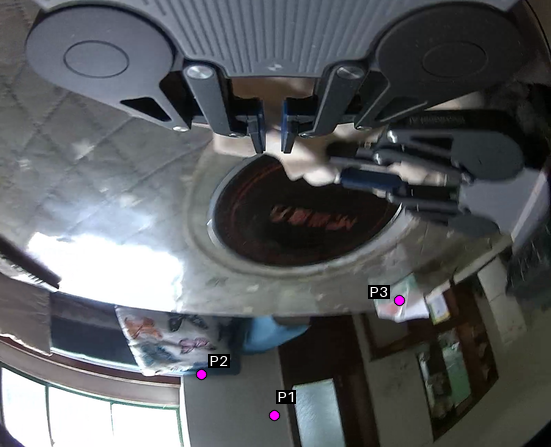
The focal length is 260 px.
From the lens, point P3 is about 49.1 centimeters away.
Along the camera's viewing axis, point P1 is 144.6 centimeters out.
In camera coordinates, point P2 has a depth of 145.0 centimeters.
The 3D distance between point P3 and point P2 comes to 156.6 centimeters.
